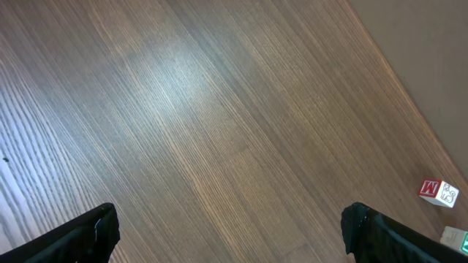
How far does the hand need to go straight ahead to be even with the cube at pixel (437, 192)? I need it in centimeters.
approx. 20.3 centimeters
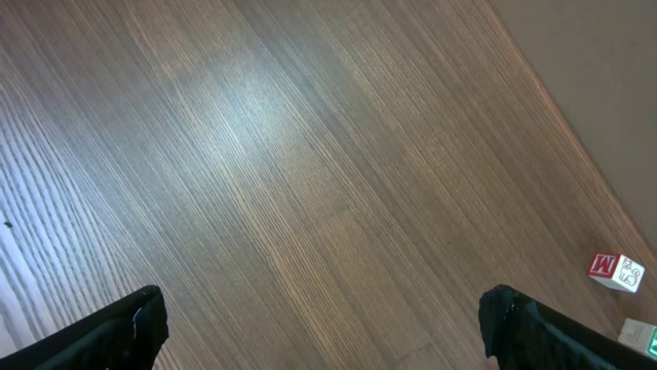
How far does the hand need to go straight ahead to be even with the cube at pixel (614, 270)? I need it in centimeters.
approx. 20.3 centimeters
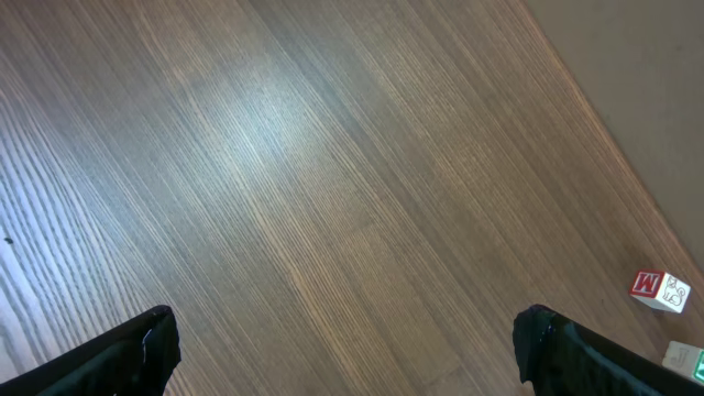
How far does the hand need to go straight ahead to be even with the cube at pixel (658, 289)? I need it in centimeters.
approx. 20.5 centimeters
